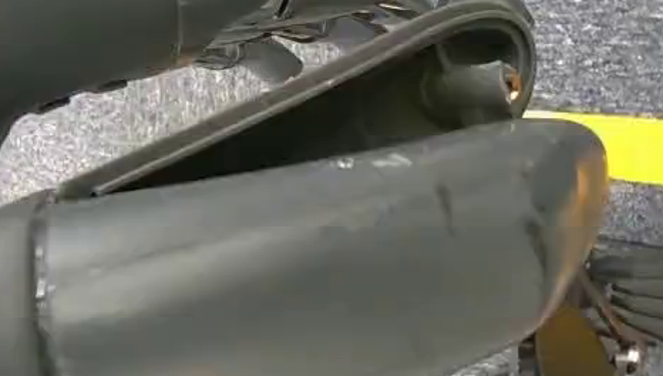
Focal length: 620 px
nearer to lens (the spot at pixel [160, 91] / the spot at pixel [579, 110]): spot at pixel [579, 110]
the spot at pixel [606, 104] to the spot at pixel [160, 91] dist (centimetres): 61.4
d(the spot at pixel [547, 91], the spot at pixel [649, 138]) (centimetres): 9.4
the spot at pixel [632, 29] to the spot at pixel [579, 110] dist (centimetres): 7.6
